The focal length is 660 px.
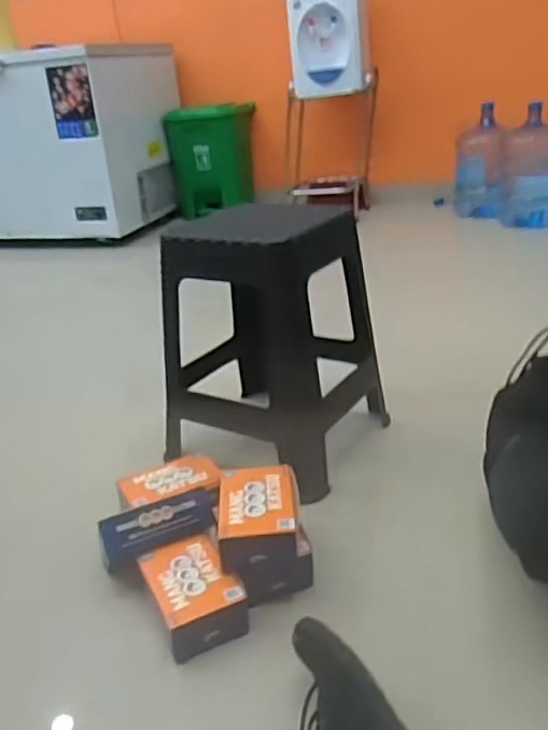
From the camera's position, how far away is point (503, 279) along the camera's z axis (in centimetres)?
179.3

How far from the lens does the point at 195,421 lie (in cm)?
131.8

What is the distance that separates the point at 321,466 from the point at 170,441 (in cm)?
32.9

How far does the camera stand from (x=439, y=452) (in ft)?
4.60

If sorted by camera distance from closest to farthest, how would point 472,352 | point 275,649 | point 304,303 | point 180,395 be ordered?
point 275,649 → point 304,303 → point 180,395 → point 472,352

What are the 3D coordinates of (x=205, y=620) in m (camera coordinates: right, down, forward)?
(-0.094, 0.349, 0.904)

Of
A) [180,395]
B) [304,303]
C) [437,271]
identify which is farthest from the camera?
[437,271]

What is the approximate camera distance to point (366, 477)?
1430mm

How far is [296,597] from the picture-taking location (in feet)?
3.32

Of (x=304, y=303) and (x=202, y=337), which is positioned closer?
(x=304, y=303)

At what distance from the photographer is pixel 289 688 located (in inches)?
37.00

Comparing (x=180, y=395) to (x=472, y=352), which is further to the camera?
(x=472, y=352)

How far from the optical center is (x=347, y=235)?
1262mm

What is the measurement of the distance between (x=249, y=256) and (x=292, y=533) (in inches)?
17.94

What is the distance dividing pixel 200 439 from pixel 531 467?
2.123 feet

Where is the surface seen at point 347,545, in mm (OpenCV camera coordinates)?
(149, 367, 1348)

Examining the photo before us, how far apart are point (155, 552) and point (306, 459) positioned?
0.33 m

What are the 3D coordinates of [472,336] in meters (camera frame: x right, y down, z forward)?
(0.452, -0.065, 1.503)

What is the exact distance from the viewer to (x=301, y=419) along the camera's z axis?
120.1 centimetres

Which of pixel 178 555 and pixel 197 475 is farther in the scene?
pixel 197 475

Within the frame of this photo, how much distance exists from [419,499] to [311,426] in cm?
34.6

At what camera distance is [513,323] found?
1534mm

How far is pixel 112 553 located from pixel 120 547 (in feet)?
0.06
